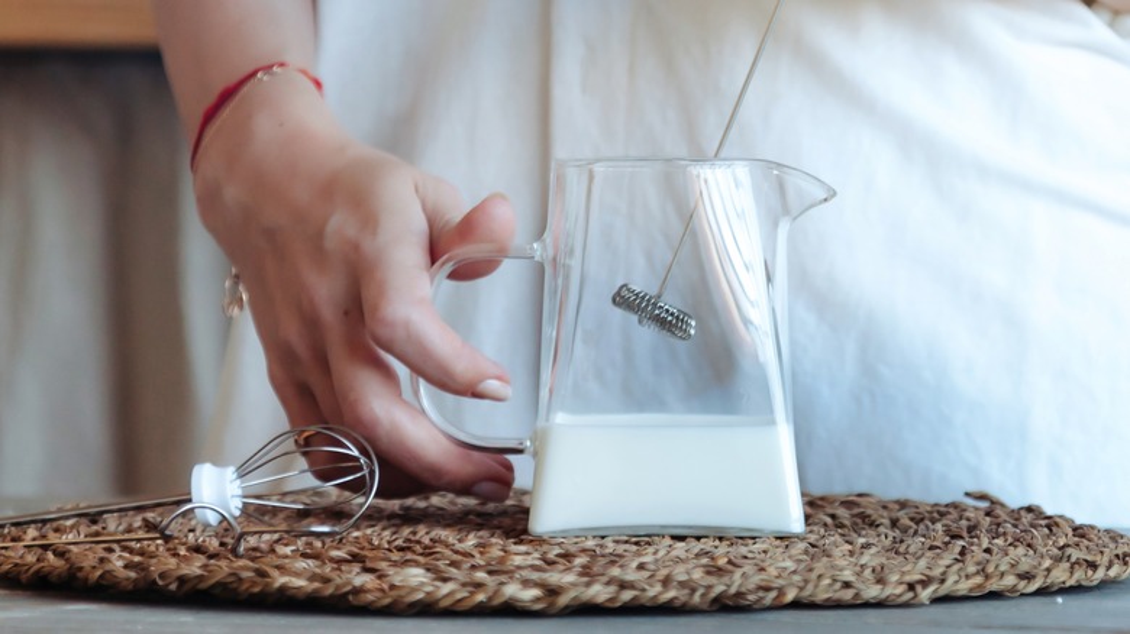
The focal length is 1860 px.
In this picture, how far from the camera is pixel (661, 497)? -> Around 56.3 centimeters.
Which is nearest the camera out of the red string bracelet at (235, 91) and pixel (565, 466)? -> Pixel (565, 466).
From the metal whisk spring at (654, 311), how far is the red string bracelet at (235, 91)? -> Around 26.1 centimeters.
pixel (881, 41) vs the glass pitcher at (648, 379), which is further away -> Pixel (881, 41).
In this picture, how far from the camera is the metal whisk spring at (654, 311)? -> Around 56.6 centimeters.
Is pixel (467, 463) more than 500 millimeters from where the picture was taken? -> Yes.
